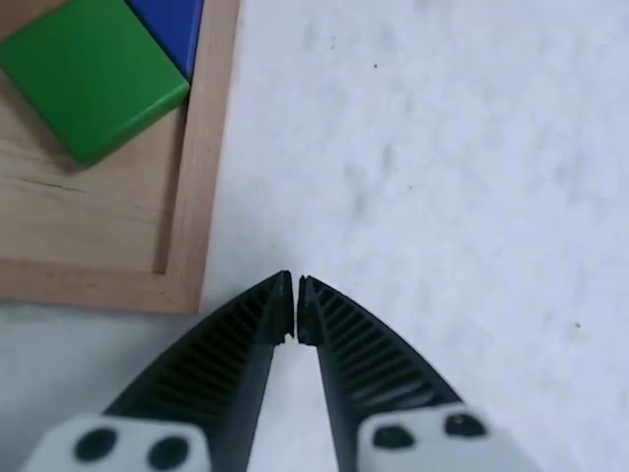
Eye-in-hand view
3D distance between the point at (236, 182) and the point at (284, 409)	3 in
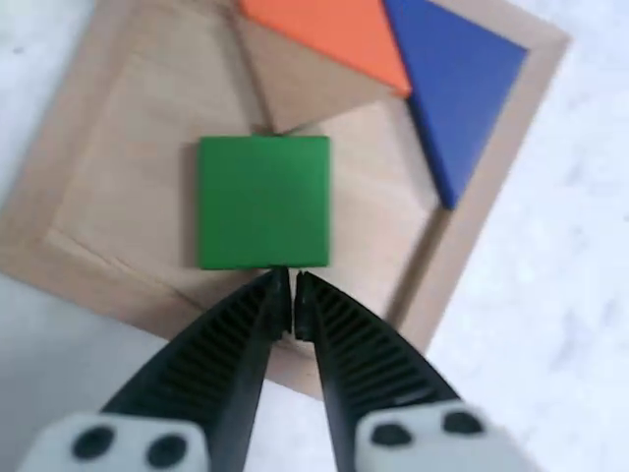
3D distance between the point at (419, 207) and the point at (445, 137)	1 in
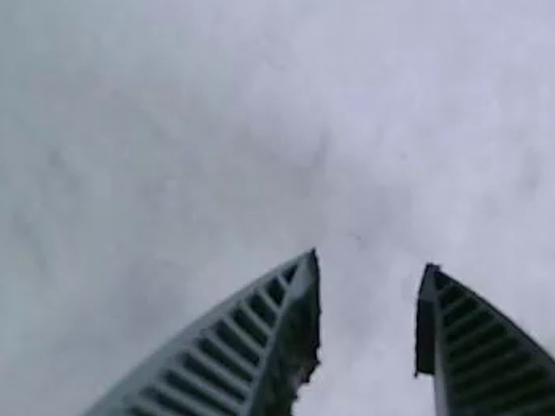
3D distance between the point at (11, 48) and the point at (42, 180)	1 in
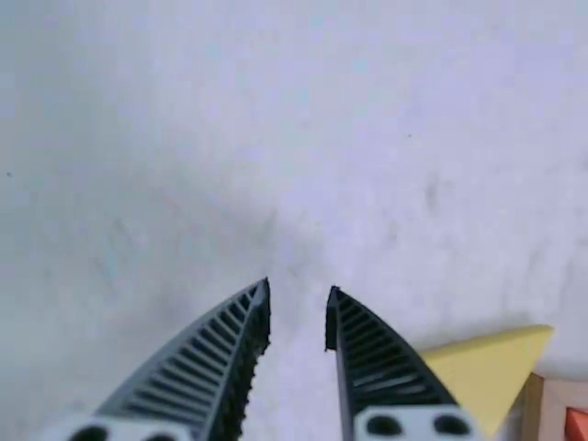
3D distance between the point at (363, 390) and the point at (51, 152)	5 in
